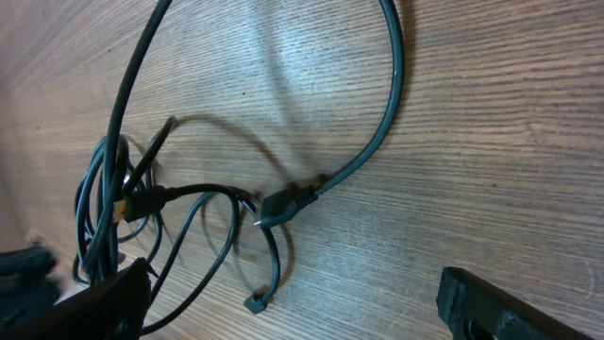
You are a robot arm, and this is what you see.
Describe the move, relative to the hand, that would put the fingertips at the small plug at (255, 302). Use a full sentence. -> Relative to the gripper's fingertips, the small plug at (255, 302) is positioned 0.037 metres to the left, 0.137 metres down and 0.114 metres forward.
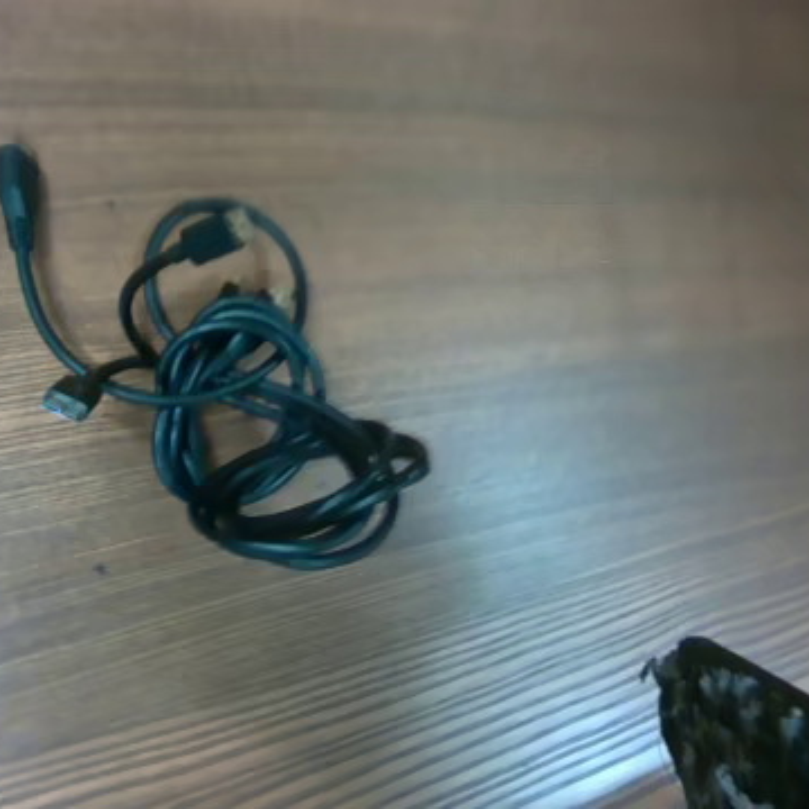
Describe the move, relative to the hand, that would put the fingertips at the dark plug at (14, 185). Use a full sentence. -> Relative to the gripper's fingertips, the dark plug at (14, 185) is positioned 0.130 metres to the left, 0.022 metres up and 0.240 metres forward.
